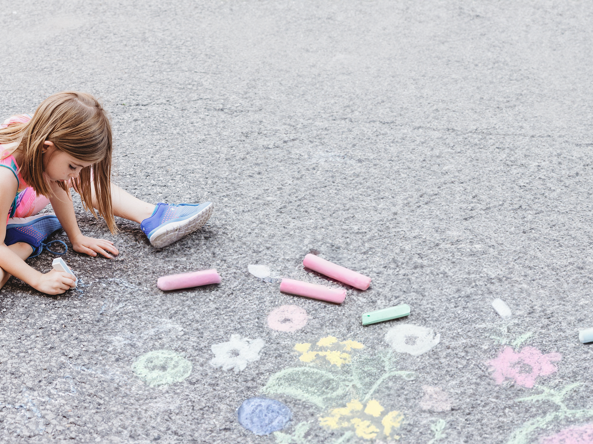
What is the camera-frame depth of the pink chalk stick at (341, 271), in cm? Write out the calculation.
Edges: (303, 258), (369, 285)
Physical span across the line of sight: about 23.9 cm
Apparent span = sqrt((369 - 303)^2 + (285 - 258)^2) = 71 px
Focal length: about 680 px
Distance = focal length * physical span / apparent span = 680 * 23.9 / 71 = 228.9 cm
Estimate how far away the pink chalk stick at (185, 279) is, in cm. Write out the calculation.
Edges: (157, 284), (219, 275)
Physical span across the line of sight: about 21.1 cm
Apparent span = sqrt((219 - 157)^2 + (284 - 275)^2) = 63 px
Distance = focal length * physical span / apparent span = 680 * 21.1 / 63 = 227.7 cm
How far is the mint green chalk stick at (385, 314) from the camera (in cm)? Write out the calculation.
Edges: (362, 320), (410, 308)
Physical span across the line of sight: about 15.5 cm
Apparent span = sqrt((410 - 362)^2 + (320 - 308)^2) = 49 px
Distance = focal length * physical span / apparent span = 680 * 15.5 / 49 = 215.1 cm
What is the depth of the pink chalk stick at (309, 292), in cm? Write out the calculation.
Edges: (280, 284), (345, 297)
Physical span across the line of sight: about 22.0 cm
Apparent span = sqrt((345 - 280)^2 + (297 - 284)^2) = 66 px
Distance = focal length * physical span / apparent span = 680 * 22.0 / 66 = 226.7 cm
